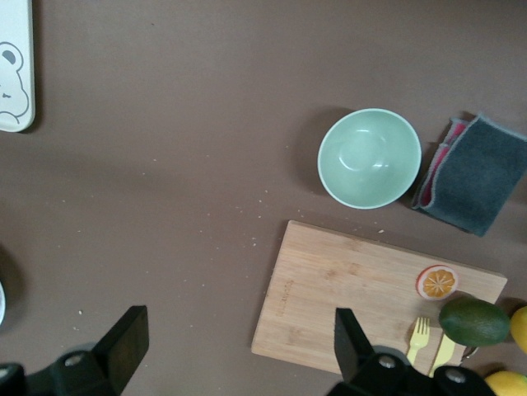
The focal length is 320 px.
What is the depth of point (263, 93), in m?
0.407
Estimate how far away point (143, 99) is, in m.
0.417
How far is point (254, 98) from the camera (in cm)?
40.9
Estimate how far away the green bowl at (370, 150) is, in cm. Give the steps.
Physical span ≈ 11.7 cm
Opposite edges: (318, 158), (420, 158)
Span in the image = 420 − 318 = 102 px
Distance = focal length × physical span / span in the image = 320 × 11.7 / 102 = 36.7 cm
